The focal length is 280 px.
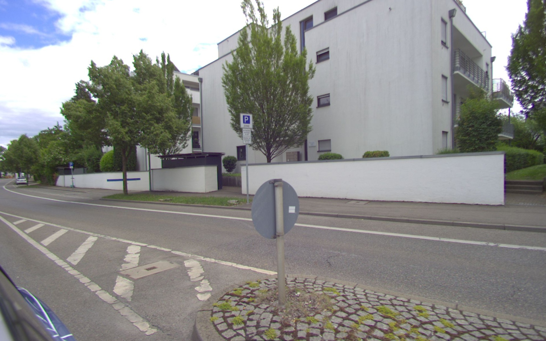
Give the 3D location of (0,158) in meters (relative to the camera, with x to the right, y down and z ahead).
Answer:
(-61.27, -2.44, 64.87)

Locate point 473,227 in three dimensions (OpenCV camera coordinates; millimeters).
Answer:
(4697, 1282, 6499)

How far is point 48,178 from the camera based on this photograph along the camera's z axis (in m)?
45.6

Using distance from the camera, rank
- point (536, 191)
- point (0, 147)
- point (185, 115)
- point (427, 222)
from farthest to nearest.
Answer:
point (0, 147), point (185, 115), point (536, 191), point (427, 222)

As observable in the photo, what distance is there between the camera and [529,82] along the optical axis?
9879 millimetres

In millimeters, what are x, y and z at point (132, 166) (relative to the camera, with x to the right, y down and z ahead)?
(-14264, -322, 29621)

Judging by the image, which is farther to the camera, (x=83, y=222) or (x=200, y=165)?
(x=200, y=165)

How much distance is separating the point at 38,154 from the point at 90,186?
2554 centimetres

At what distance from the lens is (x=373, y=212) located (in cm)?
840

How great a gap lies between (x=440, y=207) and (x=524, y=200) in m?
2.44

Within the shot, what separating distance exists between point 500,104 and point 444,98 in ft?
13.3

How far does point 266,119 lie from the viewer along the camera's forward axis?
13712mm

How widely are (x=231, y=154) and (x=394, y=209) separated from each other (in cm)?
1583

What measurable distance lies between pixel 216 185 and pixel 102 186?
55.4ft

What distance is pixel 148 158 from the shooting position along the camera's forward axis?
29.8m

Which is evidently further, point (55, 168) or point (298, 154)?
point (55, 168)

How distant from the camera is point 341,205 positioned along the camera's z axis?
10.1 metres

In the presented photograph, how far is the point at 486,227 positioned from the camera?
648cm

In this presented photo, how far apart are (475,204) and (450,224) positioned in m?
2.72

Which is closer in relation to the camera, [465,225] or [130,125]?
[465,225]

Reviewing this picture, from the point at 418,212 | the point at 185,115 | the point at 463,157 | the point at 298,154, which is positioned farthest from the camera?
the point at 185,115

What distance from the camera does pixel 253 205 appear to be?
11185 millimetres

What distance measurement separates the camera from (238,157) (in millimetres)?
22478
